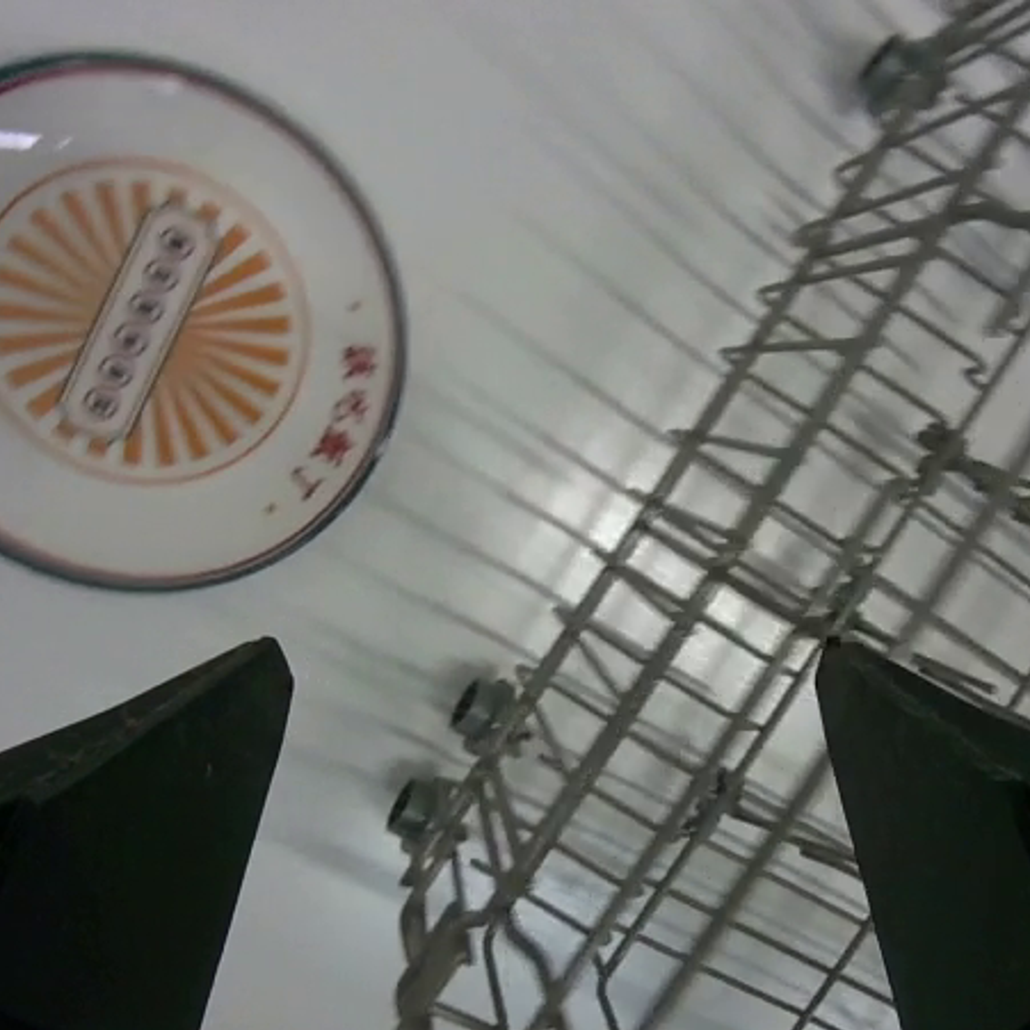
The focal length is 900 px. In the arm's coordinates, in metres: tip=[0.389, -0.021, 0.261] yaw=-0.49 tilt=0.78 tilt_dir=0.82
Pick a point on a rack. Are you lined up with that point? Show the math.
Rack: at (916, 469)
Spot straight below the gripper: (423, 522)
Gap right in the picture ≈ 0.234 m
Gap up in the picture ≈ 0.020 m
Picture right, in the arm's axes = (cos(yaw), sin(yaw)) = (cos(-0.49), sin(-0.49)) = (0.882, -0.471)
Picture up, in the arm's axes = (-sin(yaw), cos(yaw)) = (0.471, 0.882)
Move = gap right * picture right + gap up * picture up = 0.234 * (0.882, -0.471) + 0.020 * (0.471, 0.882) = (0.216, -0.093) m
Goal = tip + move = (0.389, -0.021) + (0.216, -0.093) = (0.605, -0.114) m
Length of the move = sqrt(0.216^2 + (-0.093)^2) = 0.235 m
Lined up (within 0.02 m)? 0.235 >= 0.02, so no
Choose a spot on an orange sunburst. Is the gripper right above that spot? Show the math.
Orange sunburst: at (227, 387)
Spot straight below the gripper: (423, 522)
Gap right in the picture ≈ -0.078 m
Gap up in the picture ≈ 0.058 m
Picture right, in the arm's axes = (cos(yaw), sin(yaw)) = (cos(-0.49), sin(-0.49)) = (0.882, -0.471)
Picture up, in the arm's axes = (-sin(yaw), cos(yaw)) = (0.471, 0.882)
Move = gap right * picture right + gap up * picture up = -0.078 * (0.882, -0.471) + 0.058 * (0.471, 0.882) = (-0.041, 0.088) m
Goal = tip + move = (0.389, -0.021) + (-0.041, 0.088) = (0.348, 0.067) m
Length of the move = sqrt((-0.041)^2 + 0.088^2) = 0.097 m
Lined up (within 0.02 m)? 0.097 >= 0.02, so no
